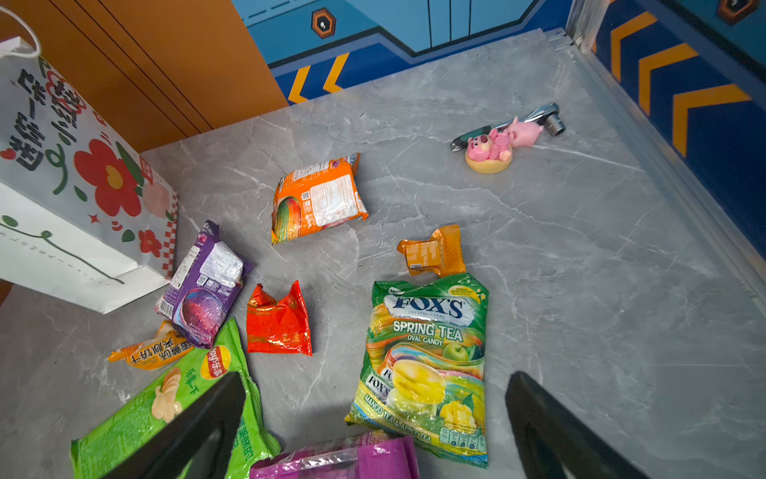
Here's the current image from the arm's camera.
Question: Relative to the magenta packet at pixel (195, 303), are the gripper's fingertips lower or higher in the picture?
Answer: lower

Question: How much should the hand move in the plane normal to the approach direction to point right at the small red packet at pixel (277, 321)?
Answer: 11.2 cm left, 14.8 cm down

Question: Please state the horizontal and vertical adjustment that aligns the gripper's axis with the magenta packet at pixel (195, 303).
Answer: 23.7 cm left, 15.6 cm down

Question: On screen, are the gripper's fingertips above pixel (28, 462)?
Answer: yes

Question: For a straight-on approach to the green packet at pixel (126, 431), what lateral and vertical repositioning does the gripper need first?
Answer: 29.1 cm left, 25.5 cm down

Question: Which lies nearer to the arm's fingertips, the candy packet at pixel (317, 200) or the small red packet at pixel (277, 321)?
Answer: the small red packet

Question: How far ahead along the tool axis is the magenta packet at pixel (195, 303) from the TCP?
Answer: 22.4 cm

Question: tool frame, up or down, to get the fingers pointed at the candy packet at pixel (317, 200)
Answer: down

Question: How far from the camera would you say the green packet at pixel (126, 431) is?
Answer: 31.9 cm

